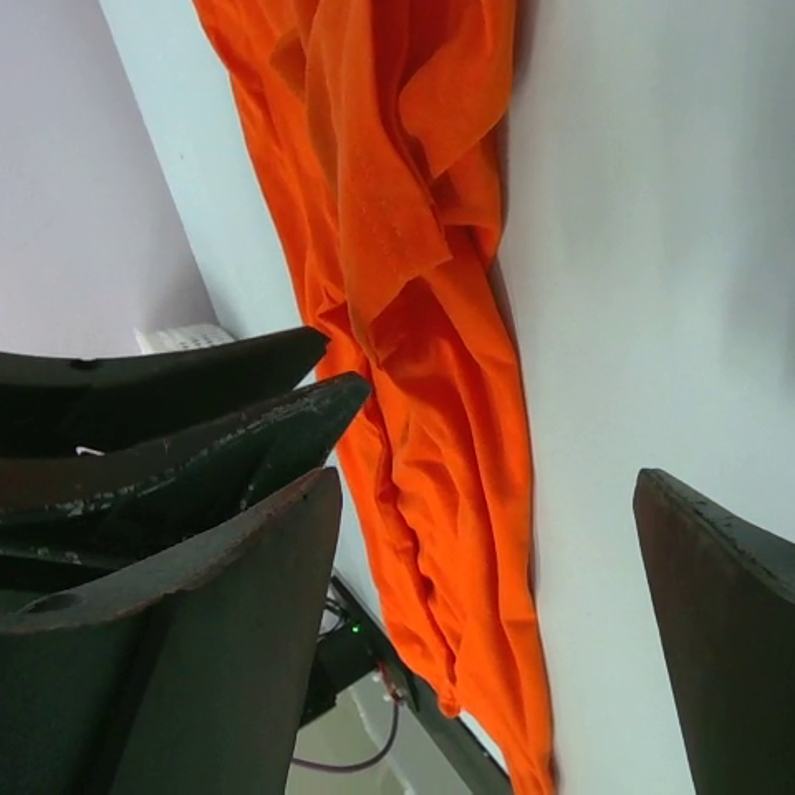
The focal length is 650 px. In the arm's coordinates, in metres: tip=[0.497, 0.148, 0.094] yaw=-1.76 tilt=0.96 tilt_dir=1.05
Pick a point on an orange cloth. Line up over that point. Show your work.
Orange cloth: at (373, 100)
Going straight down, the gripper lands at: (704, 367)
Gap right in the image ≈ -0.093 m
Gap up in the image ≈ 0.064 m
Image right, in the arm's axes = (cos(yaw), sin(yaw)) = (cos(-1.76), sin(-1.76)) = (-0.188, -0.982)
Image up, in the arm's axes = (-sin(yaw), cos(yaw)) = (0.982, -0.188)
Move = gap right × image right + gap up × image up = -0.093 × (-0.188, -0.982) + 0.064 × (0.982, -0.188) = (0.080, 0.079) m
Goal = tip + move = (0.497, 0.148) + (0.080, 0.079) = (0.577, 0.227) m
Length of the move = √(0.080² + 0.079²) = 0.112 m
Lined up before moving (within 0.02 m)? 0.112 ≥ 0.02, so no
